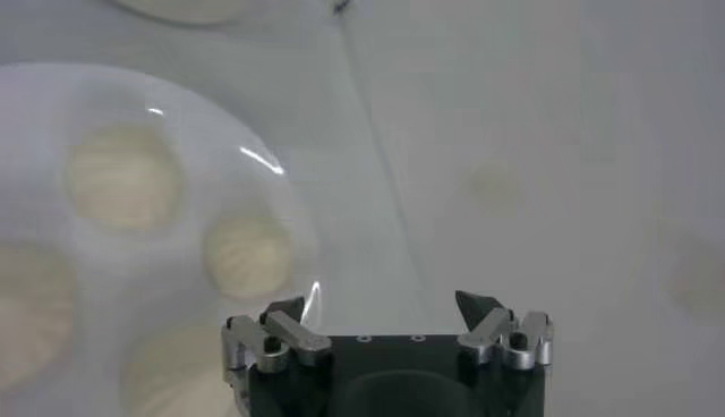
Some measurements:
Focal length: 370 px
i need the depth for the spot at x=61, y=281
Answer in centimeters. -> The spot at x=61, y=281 sits about 24.9 cm away.
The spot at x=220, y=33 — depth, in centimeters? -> Depth: 42.5 cm.
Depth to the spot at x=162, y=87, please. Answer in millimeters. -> Roughly 328 mm.
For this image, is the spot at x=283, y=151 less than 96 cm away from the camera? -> Yes
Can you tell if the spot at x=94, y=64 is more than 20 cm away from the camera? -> Yes
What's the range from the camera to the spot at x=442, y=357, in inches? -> Estimated at 5.9 in.
